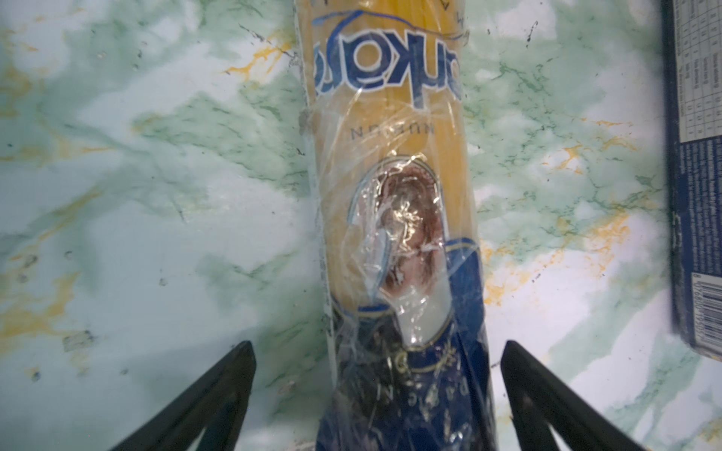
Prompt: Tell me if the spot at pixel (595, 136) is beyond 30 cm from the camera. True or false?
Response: False

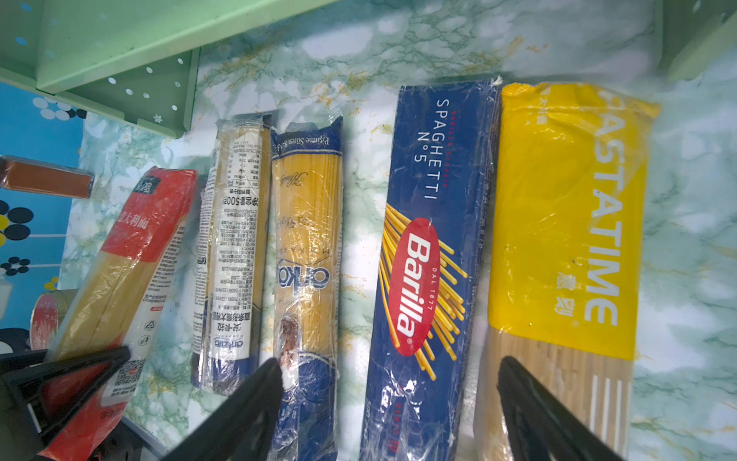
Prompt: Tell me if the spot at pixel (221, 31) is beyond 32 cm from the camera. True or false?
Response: False

